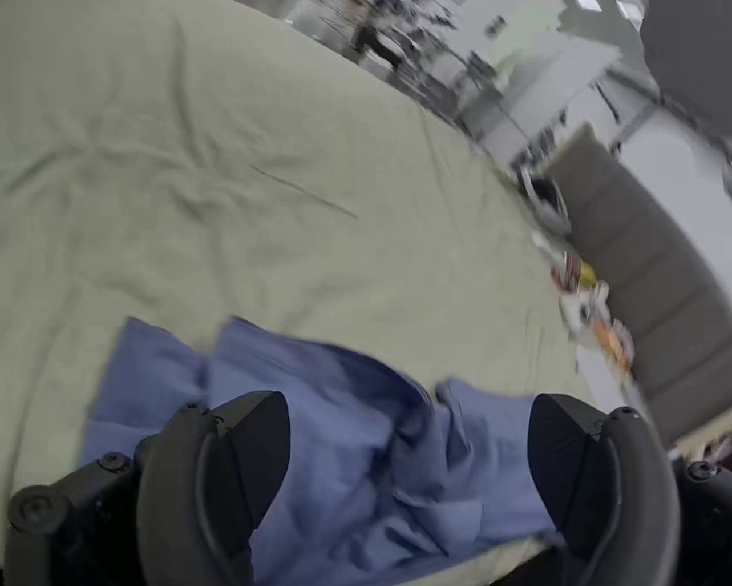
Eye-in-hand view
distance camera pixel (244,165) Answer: It's about 289 mm away.
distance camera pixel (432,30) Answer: It's about 3008 mm away.
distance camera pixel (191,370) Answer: It's about 165 mm away.
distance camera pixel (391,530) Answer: It's about 170 mm away.
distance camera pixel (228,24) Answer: It's about 498 mm away.
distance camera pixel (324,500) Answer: It's about 163 mm away.
